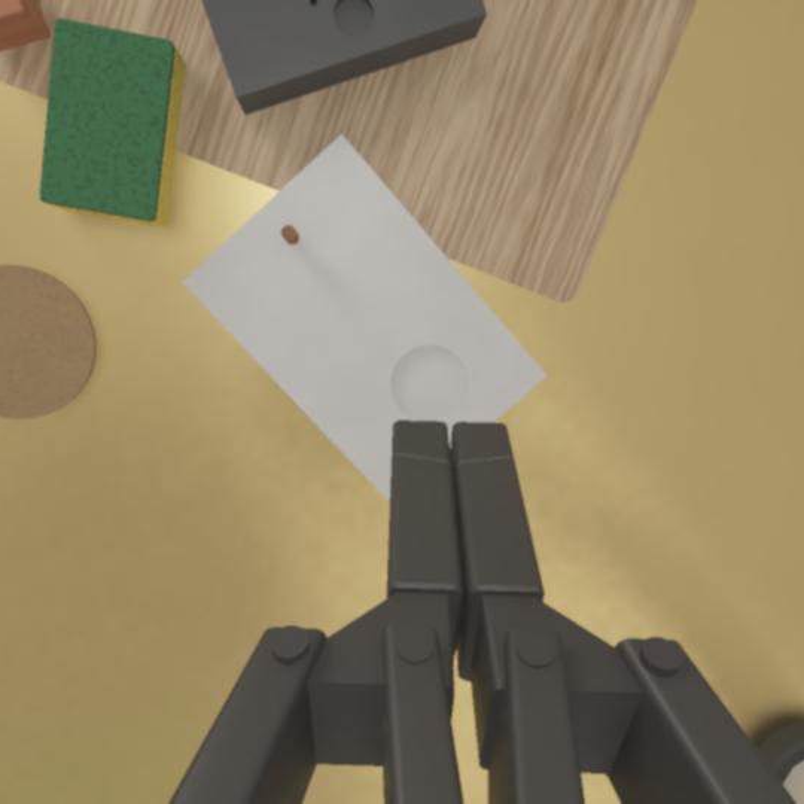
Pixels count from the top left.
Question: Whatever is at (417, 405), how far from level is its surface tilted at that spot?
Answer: Roughly 0 deg

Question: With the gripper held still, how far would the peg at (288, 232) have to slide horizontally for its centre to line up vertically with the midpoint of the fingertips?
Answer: Roughly 96 mm

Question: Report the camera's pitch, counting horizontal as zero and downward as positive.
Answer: Roughly 80 deg

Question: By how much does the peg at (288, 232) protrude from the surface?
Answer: Roughly 27 mm

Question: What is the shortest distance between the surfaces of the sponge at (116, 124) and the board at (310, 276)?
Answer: Roughly 34 mm

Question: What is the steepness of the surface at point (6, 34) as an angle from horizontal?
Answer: Roughly 90 deg

